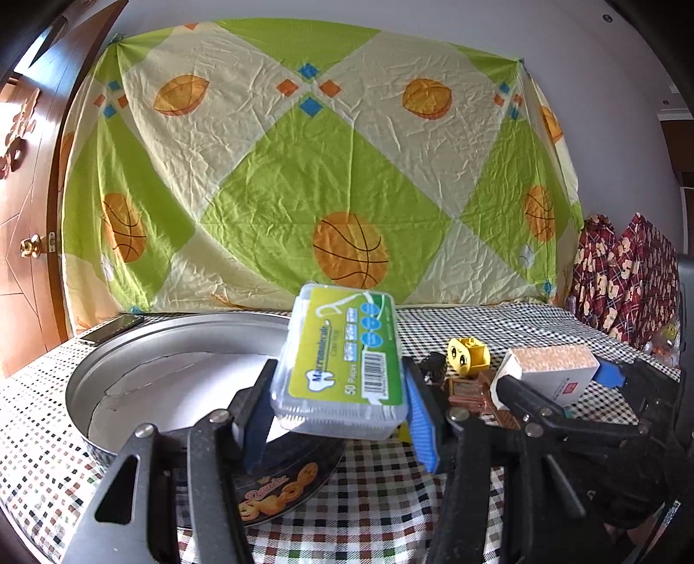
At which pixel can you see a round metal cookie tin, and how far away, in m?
[130, 369], 0.243 m

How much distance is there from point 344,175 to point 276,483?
0.503 metres

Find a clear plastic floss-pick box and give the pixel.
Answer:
(343, 360)

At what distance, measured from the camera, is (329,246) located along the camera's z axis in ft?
1.695

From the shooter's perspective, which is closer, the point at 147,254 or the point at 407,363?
the point at 407,363

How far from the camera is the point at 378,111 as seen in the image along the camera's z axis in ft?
1.513

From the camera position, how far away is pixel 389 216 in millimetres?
519

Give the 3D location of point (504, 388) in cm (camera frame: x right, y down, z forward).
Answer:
(10.1, 5.6, 13.3)

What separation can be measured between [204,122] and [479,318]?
722 mm

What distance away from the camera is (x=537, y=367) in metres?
0.124

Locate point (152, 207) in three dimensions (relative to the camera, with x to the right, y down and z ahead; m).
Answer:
(-0.403, -0.193, 0.445)

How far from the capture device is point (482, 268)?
57.5 cm

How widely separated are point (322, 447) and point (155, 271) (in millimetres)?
534

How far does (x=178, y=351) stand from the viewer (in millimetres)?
309

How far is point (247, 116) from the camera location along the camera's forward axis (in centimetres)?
42.5

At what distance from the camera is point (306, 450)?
133 millimetres

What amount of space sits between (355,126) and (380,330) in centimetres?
50.2

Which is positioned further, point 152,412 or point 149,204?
point 149,204

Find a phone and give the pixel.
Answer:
(111,329)

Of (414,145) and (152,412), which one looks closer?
(152,412)
